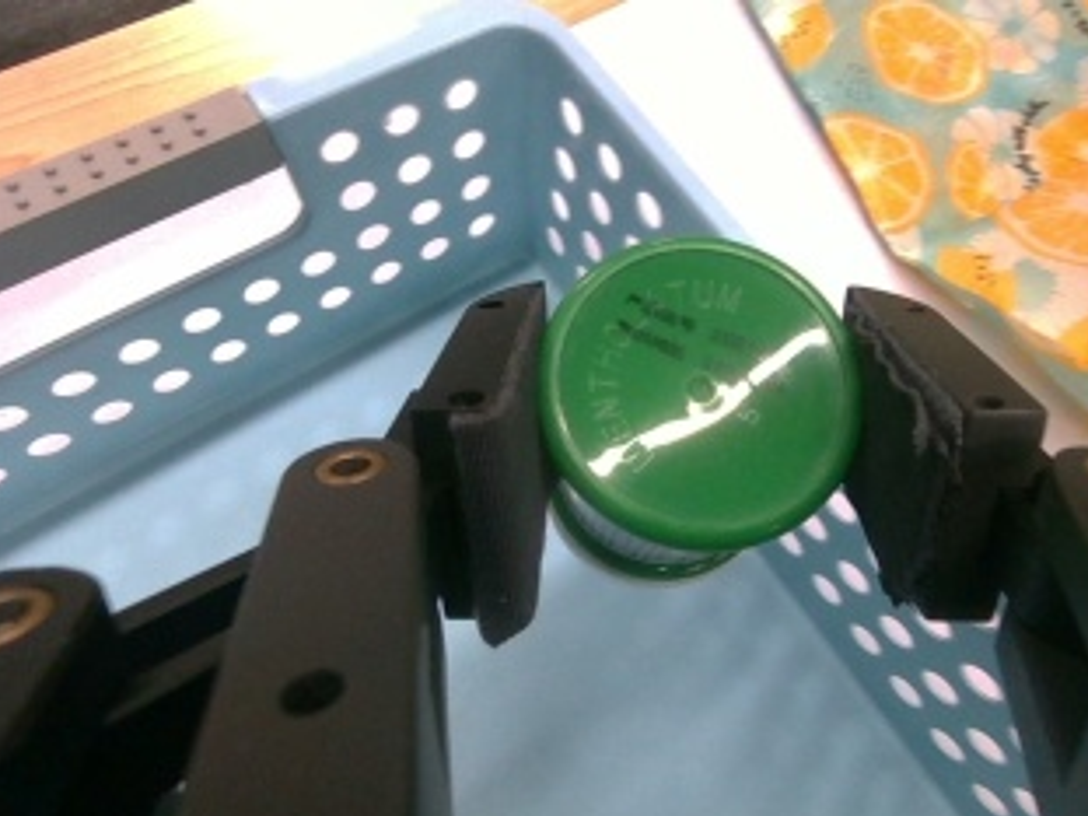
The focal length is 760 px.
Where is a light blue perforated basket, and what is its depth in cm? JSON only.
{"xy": [481, 166], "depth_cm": 19.4}
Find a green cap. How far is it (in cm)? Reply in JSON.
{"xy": [697, 358], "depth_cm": 8.7}
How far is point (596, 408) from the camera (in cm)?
8.4
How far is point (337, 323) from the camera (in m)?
0.21
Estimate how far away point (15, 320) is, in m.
0.21
